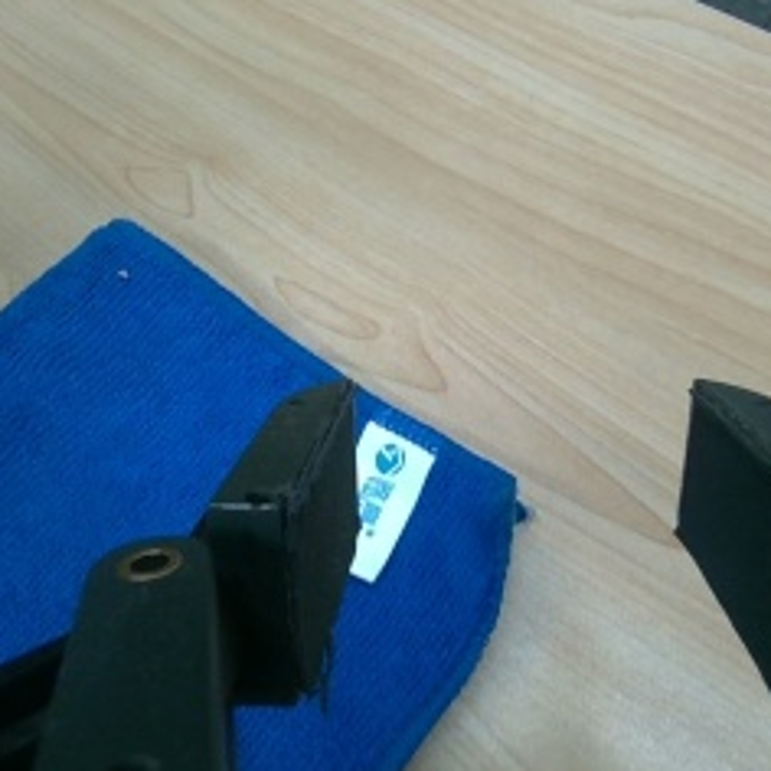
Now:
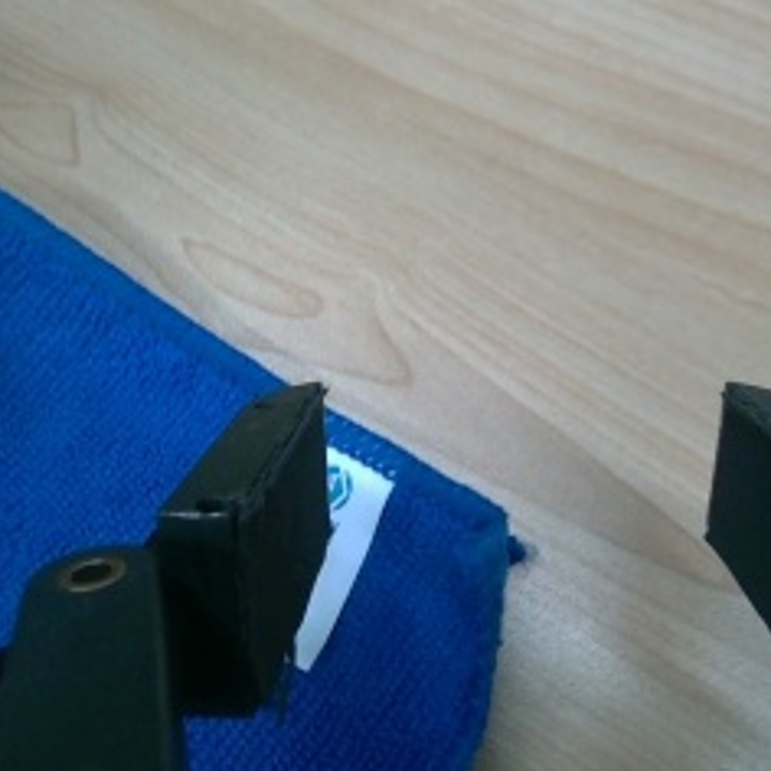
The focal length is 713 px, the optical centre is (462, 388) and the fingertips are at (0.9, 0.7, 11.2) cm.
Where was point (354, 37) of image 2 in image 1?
[405, 128]
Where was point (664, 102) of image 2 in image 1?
[642, 190]
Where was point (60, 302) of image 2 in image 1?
[194, 318]
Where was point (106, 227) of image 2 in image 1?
[214, 264]
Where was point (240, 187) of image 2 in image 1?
[317, 240]
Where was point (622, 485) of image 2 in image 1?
[600, 471]
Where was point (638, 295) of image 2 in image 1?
[616, 334]
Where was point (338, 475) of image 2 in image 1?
[395, 450]
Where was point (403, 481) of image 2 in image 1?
[442, 455]
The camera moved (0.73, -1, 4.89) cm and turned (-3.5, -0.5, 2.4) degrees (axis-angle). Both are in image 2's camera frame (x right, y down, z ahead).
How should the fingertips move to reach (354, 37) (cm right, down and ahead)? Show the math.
Same point in image 1: (405, 128)
Lens distortion: small
Corrected for the turn = (405, 128) rotated by (3.5, 0.5, -2.4) degrees = (398, 80)
Shift in x = 398 − 354 = 44 px
Pixels from centre = 398 − 462 = -64 px
Depth = (focal length × move right − pixels from centre × move ahead) / shift = (713 × 0.73 − (-64) × 4.89) / 44 = (520.49 − (-312.96)) / 44 = 833.45 / 44 = 18.9 cm
Right of the camera = (x − centre x) × depth / focal length = (354 − 462) × 18.9 / 713 = -2.9 cm
Down from the camera = (y − centre y) × depth / focal length = (37 − 388) × 18.9 / 713 = -9.3 cm
From the fingertips = (right, down, depth) − fingertips = (-2.9, -9.3, 18.9) − (0.9, 0.7, 11.2) = (-3.8, -10.0, 7.7) cm
Between the fingers? no
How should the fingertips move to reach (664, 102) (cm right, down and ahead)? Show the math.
Same point in image 1: (642, 190)
Lens distortion: small
Corrected for the turn = (642, 190) rotated by (3.5, 0.5, -2.4) degrees = (643, 134)
Shift in y = 134 − 102 = 32 px
Pixels from centre = 134 − 388 = -254 px
Depth = (focal length × move down − pixels from centre × move ahead) / shift = (713 × (-1) − (-254) × 4.89) / 32 = (-713 − (-1242.06)) / 32 = 529.06 / 32 = 16.5 cm
Right of the camera = (x − centre x) × depth / focal length = (664 − 462) × 16.5 / 713 = 4.7 cm
Down from the camera = (y − centre y) × depth / focal length = (102 − 388) × 16.5 / 713 = -6.6 cm
From the fingertips = (right, down, depth) − fingertips = (4.7, -6.6, 16.5) − (0.9, 0.7, 11.2) = (3.8, -7.3, 5.3) cm
Between the fingers? no
